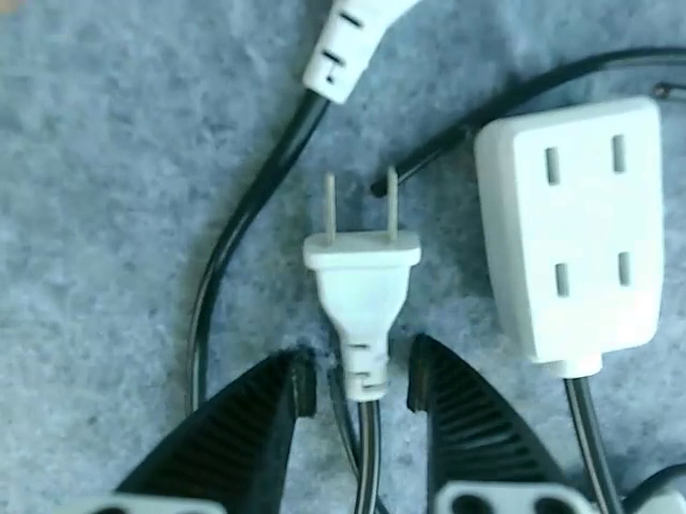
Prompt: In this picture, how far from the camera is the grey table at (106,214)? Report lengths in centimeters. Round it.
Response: 10 cm

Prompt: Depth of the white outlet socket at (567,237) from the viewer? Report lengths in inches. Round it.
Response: 4 in

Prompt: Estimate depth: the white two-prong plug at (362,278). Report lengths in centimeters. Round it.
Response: 10 cm

